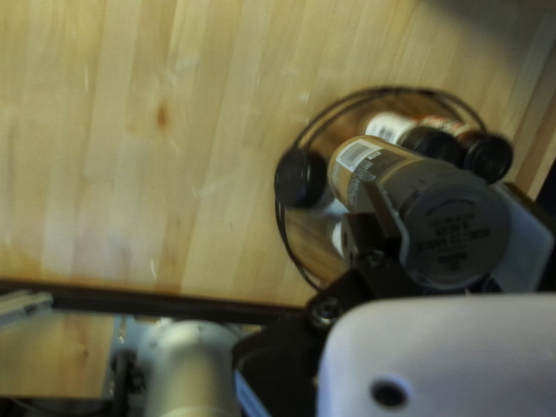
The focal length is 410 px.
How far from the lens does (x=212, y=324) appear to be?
450 mm

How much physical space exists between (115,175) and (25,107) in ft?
0.308

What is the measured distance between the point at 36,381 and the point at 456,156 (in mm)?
494

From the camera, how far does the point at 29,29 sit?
1.104 feet

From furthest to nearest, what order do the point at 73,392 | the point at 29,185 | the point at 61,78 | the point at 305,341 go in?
the point at 73,392
the point at 29,185
the point at 61,78
the point at 305,341

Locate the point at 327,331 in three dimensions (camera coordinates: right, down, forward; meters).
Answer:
(0.012, 0.030, 0.098)

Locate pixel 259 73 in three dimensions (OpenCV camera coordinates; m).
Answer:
(-0.018, -0.129, 0.388)

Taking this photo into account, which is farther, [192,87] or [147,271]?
[147,271]

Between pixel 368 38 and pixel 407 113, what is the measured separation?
0.083 metres

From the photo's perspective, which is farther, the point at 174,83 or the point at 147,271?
the point at 147,271

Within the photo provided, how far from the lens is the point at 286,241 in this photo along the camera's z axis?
42.6 cm

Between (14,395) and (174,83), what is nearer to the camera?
(174,83)

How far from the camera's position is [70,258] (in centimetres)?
41.5

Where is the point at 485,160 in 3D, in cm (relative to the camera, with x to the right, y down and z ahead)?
(16.1, -3.7, 31.5)

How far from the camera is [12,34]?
335 mm

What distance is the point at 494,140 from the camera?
1.026 feet

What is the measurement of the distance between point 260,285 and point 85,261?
0.190 m

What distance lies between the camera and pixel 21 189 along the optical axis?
380 millimetres

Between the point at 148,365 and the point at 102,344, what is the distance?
0.274 feet

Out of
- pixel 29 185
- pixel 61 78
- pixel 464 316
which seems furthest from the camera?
pixel 29 185

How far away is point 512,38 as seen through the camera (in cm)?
42.9

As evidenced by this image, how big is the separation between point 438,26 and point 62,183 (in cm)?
40.1

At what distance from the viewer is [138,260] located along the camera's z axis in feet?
1.415
